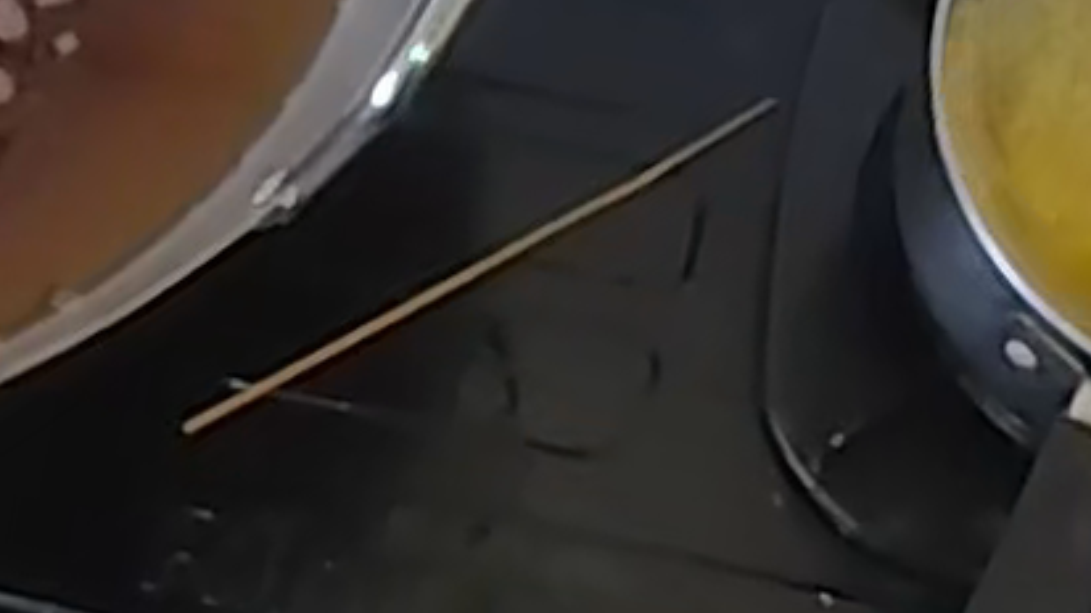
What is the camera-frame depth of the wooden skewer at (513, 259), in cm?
55.6
